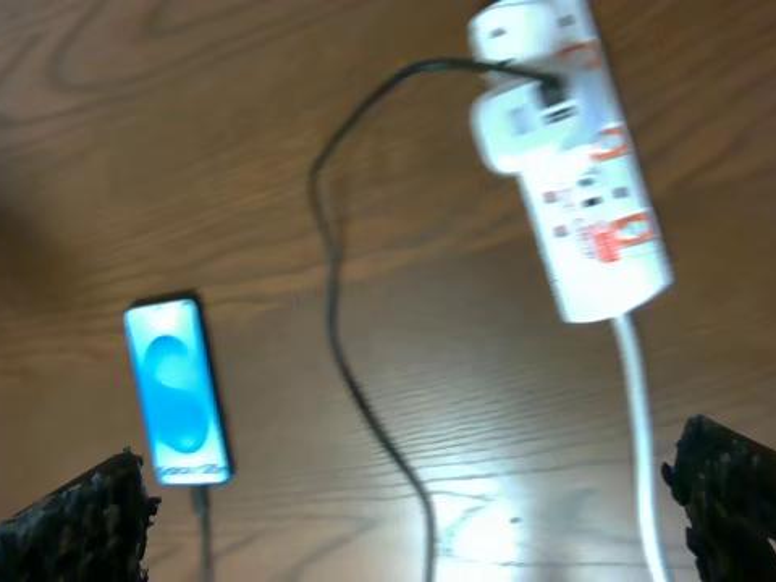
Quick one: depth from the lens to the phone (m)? 0.432 meters
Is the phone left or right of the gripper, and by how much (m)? Left by 0.183 meters
